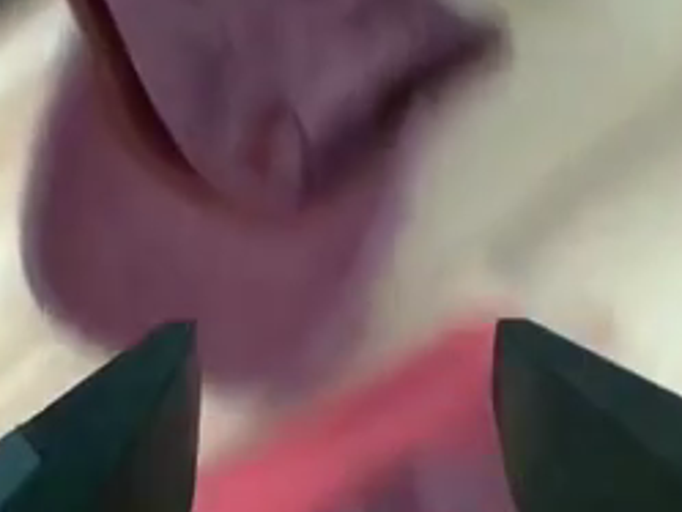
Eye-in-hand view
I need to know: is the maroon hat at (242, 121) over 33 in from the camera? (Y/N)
N

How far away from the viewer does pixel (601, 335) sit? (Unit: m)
0.396 m

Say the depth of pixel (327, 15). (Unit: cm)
39.5 cm

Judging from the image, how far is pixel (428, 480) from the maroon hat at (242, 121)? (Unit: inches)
7.0 in

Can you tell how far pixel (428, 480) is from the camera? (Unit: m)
0.375 m

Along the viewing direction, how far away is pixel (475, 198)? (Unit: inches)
16.1 in

